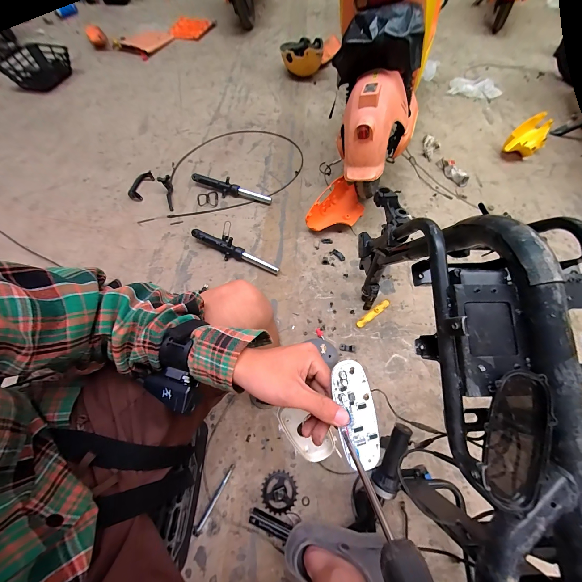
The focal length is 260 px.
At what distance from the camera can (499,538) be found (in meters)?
0.241

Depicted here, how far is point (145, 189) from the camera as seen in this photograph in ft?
3.288

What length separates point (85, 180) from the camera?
102.1cm

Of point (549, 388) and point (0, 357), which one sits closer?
point (0, 357)

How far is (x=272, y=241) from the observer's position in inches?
38.22

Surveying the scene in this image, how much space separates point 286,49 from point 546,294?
165.4 centimetres

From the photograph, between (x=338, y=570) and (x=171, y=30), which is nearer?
(x=338, y=570)

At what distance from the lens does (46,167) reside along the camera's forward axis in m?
1.055

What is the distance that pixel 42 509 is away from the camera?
0.879ft

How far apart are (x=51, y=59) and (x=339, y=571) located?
223.5cm

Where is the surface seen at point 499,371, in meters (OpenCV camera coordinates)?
(0.223, 0.086, 0.274)

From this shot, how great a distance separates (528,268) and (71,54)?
1.981 metres

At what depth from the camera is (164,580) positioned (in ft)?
1.042

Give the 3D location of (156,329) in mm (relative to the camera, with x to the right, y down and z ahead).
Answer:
(-156, 44, 296)

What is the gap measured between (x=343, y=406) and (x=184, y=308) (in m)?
0.217

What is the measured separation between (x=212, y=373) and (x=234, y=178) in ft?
3.193

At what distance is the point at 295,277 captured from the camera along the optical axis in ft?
2.974

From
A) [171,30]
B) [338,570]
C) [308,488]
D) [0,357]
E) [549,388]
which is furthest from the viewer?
[171,30]

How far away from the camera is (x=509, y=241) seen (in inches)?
11.86

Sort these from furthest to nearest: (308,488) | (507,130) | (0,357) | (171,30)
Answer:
1. (507,130)
2. (171,30)
3. (308,488)
4. (0,357)

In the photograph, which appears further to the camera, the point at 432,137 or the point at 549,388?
the point at 432,137

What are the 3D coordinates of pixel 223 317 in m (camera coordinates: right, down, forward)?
(-0.096, 0.037, 0.366)

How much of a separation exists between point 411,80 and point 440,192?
0.464m
